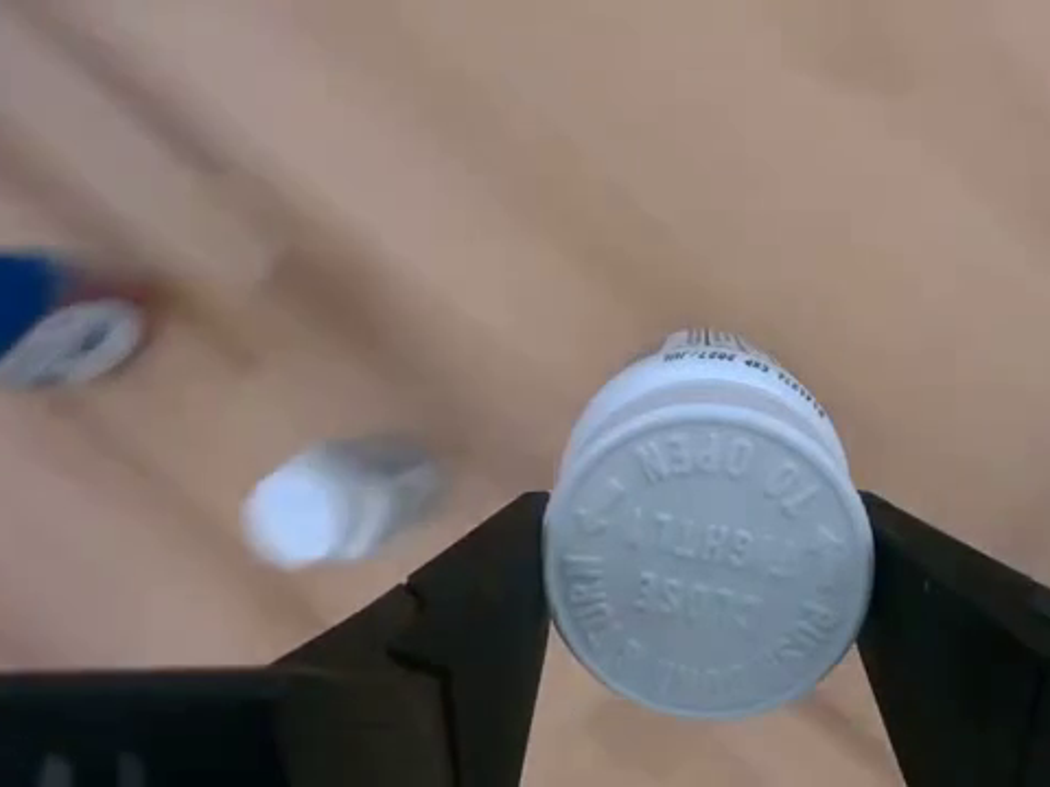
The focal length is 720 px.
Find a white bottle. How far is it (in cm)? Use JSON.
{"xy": [357, 488], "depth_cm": 28.4}
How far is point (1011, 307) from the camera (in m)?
0.188
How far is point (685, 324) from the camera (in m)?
0.196
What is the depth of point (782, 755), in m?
0.345
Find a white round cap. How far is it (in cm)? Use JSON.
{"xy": [298, 510], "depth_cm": 27.5}
